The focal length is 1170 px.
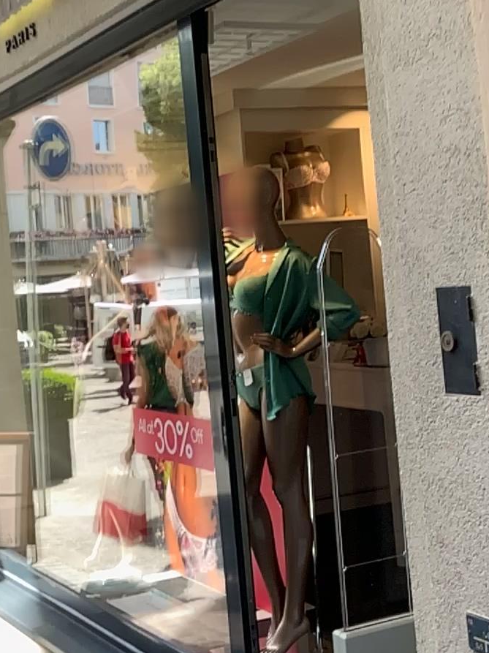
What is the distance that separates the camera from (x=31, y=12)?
3980mm

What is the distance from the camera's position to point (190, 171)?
3.60 m

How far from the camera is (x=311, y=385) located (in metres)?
4.18

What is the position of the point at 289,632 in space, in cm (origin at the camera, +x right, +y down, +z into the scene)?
(16, 109, 421)

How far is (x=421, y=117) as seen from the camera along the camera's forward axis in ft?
7.52

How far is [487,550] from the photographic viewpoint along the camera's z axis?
225 centimetres

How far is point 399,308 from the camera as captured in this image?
2.42 m

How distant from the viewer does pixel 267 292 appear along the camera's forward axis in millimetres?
4107

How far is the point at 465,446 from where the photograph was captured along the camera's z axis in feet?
7.50

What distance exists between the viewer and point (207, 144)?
365 cm
